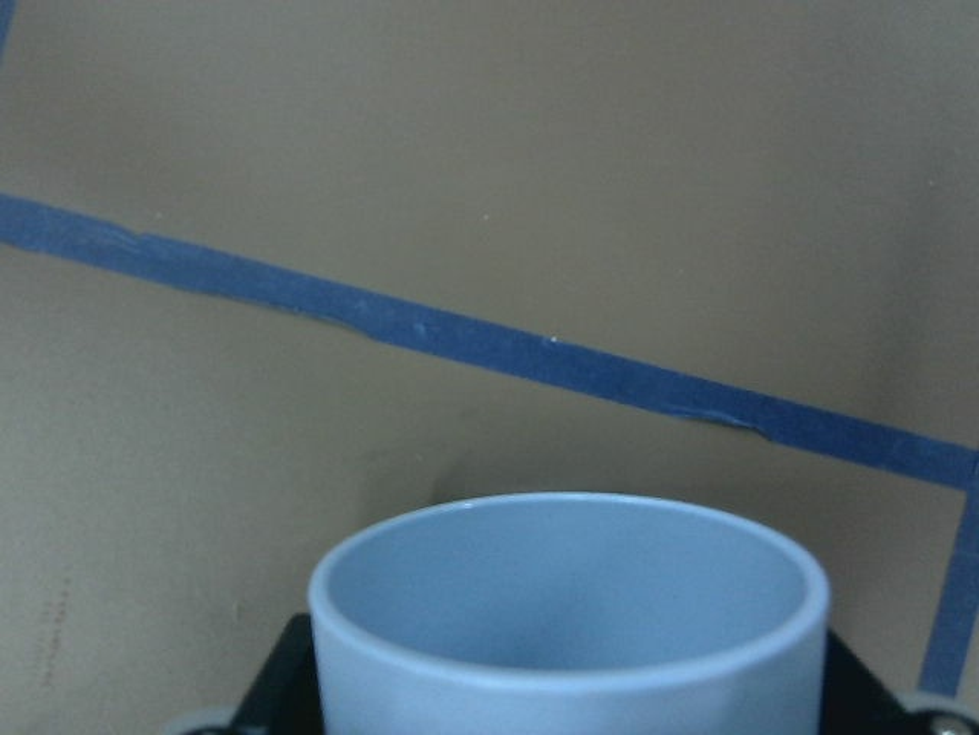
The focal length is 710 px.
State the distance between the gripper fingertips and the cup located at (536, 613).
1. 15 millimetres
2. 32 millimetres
1
